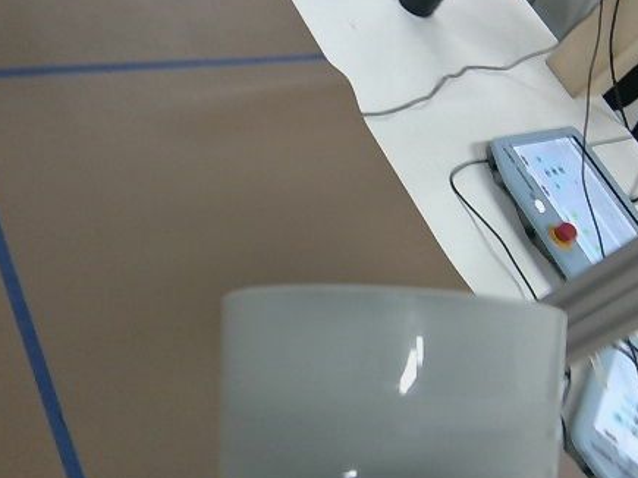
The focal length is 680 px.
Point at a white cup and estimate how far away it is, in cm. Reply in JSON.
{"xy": [390, 414], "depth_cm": 10.5}
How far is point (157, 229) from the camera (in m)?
0.562
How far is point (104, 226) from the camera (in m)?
0.542
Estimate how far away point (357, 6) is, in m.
1.065
